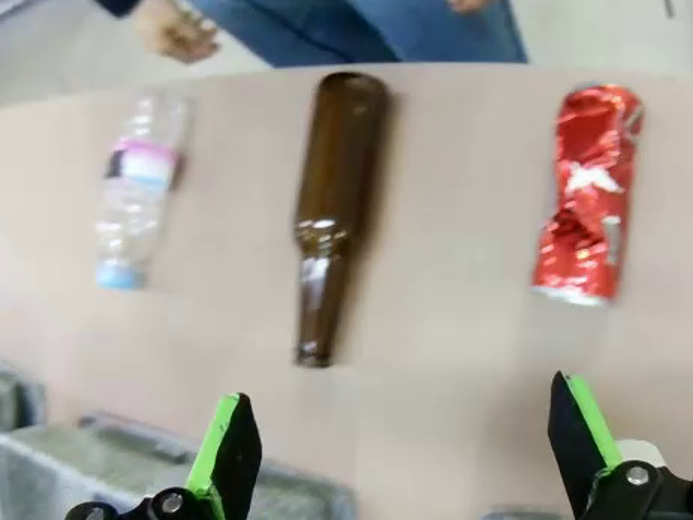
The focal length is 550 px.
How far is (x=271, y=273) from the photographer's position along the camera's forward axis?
34.9 centimetres

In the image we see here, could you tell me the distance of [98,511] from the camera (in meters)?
0.093

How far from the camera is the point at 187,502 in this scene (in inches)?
3.76

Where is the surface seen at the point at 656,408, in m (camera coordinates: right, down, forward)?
(0.173, 0.083, 0.265)

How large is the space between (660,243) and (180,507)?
293 millimetres

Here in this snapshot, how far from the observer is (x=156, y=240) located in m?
0.384

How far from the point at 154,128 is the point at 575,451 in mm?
374

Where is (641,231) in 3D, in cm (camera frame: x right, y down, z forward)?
(17.4, -1.8, 29.1)

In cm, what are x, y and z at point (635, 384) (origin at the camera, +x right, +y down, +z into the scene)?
(16.3, 7.0, 27.3)

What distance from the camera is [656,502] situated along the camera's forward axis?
84mm

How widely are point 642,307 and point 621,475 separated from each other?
8.87 inches

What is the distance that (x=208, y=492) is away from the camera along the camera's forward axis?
103 millimetres

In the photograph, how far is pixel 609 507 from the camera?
0.268 ft

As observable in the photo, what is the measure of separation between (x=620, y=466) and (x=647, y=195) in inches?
9.88

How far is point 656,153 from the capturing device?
11.58 inches

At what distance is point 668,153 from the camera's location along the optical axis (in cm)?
29.2
